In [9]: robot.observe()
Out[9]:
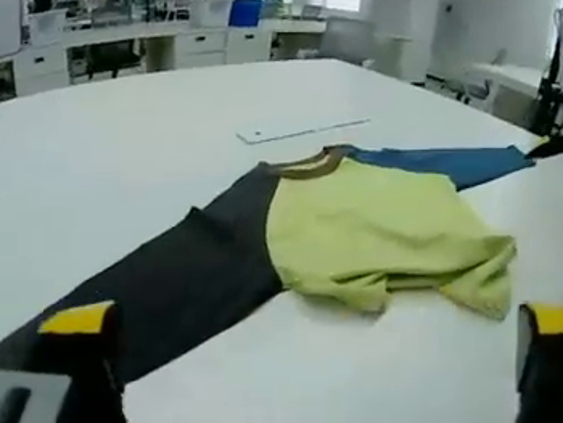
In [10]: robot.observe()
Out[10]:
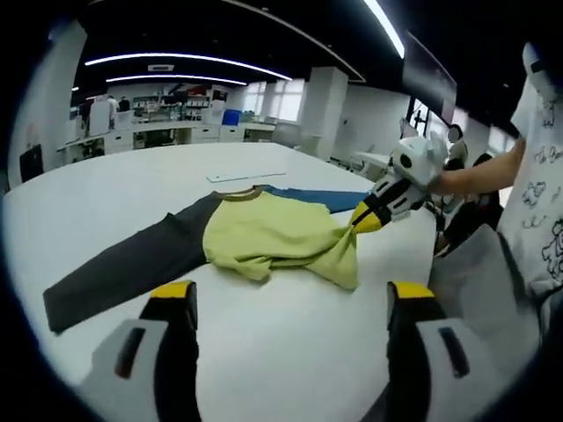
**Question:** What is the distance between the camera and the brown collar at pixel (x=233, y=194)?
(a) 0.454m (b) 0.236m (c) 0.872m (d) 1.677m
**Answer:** a

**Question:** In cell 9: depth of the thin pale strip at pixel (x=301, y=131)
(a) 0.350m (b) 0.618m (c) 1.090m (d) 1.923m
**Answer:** b

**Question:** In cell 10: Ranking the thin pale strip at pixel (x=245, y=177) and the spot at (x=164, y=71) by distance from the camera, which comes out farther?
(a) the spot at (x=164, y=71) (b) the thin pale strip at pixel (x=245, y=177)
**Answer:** a

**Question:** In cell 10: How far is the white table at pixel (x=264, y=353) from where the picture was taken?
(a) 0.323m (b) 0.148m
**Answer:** b

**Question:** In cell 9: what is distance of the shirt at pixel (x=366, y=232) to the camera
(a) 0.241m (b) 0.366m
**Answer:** b

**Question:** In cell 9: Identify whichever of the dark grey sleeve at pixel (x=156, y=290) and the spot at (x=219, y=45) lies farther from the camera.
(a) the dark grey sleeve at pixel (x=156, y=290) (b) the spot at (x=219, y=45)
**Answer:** b

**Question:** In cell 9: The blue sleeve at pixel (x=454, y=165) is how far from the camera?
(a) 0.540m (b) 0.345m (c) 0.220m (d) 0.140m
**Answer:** a

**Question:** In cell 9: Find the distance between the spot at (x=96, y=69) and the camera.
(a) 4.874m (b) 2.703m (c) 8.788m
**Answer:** b

